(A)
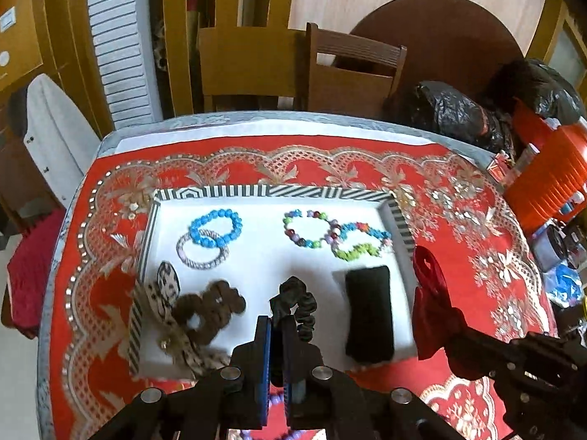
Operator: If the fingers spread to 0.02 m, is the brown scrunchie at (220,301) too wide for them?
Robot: Yes
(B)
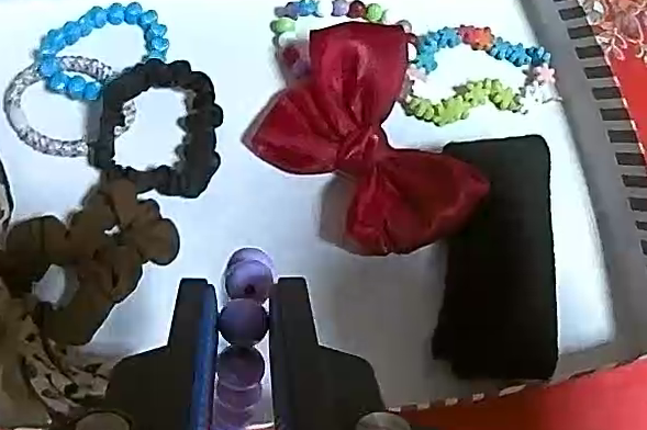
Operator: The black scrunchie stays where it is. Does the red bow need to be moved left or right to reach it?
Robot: Left
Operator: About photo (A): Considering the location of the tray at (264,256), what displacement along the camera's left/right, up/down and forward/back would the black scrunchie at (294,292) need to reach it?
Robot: Left 0.024 m, up 0.019 m and forward 0.175 m
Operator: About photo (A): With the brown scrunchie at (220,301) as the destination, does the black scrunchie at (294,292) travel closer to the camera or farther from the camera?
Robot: Farther
